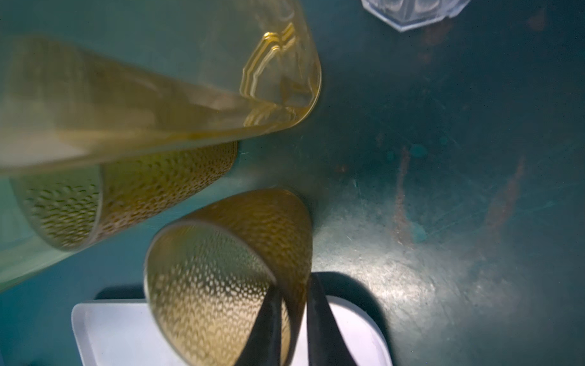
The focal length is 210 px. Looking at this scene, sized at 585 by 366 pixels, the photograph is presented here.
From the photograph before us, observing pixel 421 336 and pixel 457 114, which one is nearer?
pixel 457 114

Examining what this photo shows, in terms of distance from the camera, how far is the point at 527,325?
0.123m

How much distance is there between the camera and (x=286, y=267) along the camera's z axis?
9.0 cm

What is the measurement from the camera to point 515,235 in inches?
4.58

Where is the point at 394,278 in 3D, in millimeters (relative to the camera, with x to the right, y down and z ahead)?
(65, 56, 143)

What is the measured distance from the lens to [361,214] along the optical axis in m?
0.143

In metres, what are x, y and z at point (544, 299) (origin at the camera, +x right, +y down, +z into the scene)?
(0.130, 0.056, 0.118)

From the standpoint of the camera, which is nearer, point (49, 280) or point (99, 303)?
point (99, 303)

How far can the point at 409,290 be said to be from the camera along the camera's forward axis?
14.1 centimetres

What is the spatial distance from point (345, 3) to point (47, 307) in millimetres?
539

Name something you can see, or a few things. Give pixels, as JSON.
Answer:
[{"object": "small brown glass", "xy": [226, 281]}]

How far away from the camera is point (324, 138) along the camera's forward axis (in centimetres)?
14.2

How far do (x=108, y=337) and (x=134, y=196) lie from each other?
305 millimetres

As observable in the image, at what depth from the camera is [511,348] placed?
12.7 cm

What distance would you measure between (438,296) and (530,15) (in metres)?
0.144

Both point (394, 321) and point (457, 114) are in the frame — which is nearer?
point (457, 114)

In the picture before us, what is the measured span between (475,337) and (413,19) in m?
0.170

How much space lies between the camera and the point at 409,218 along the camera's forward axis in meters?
0.133
